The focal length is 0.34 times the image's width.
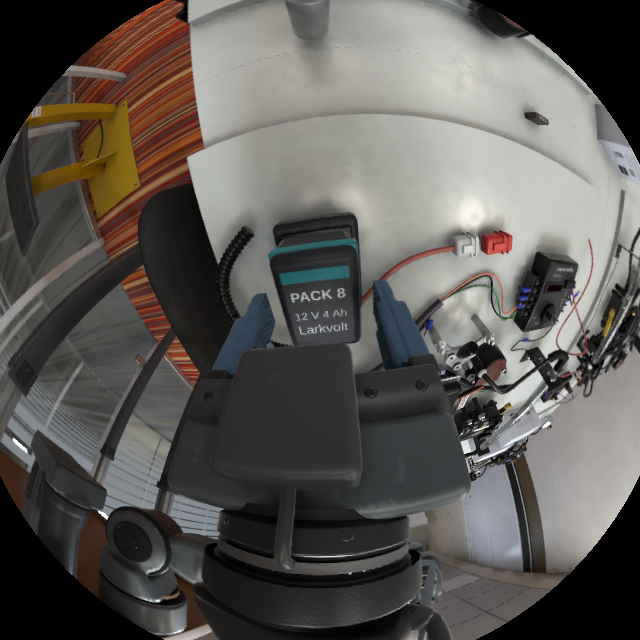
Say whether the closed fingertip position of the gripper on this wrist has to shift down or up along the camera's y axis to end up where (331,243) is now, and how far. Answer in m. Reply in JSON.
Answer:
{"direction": "up", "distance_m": 0.036}

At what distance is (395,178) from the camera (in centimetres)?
15.8

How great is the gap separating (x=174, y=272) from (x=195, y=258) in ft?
0.119

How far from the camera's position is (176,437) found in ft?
1.668

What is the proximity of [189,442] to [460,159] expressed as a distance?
11.04 inches

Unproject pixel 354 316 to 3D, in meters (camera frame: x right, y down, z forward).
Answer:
(0.025, -0.003, 0.154)

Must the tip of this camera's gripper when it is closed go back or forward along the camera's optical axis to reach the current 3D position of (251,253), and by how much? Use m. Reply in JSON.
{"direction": "forward", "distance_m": 0.051}

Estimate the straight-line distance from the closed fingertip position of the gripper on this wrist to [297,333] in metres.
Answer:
0.031

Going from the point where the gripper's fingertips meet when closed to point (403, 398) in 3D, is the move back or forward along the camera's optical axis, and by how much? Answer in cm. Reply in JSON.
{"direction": "back", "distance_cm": 9.6}

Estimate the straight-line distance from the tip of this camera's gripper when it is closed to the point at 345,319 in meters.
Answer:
0.022

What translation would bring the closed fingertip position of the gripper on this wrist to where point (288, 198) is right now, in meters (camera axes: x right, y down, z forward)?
(-0.030, -0.099, 0.017)

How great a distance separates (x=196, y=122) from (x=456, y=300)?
3.816 feet

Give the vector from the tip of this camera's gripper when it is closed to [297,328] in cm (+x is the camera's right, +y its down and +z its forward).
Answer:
(-1.8, 2.0, 0.4)

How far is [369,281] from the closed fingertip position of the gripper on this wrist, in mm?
92

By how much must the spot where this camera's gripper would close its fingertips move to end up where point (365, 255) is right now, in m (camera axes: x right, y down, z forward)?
(0.046, -0.052, 0.051)

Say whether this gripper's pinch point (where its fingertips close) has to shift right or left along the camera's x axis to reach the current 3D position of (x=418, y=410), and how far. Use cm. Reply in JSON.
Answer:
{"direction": "right", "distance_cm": 3.0}

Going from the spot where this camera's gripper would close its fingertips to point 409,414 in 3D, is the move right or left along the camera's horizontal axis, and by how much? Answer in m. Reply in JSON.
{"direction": "right", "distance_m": 0.027}

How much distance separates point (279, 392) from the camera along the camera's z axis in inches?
1.81

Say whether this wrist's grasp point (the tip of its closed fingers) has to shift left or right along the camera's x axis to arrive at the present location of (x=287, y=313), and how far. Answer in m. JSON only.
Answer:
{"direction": "left", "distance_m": 0.024}

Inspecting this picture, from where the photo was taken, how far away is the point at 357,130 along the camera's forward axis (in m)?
0.132
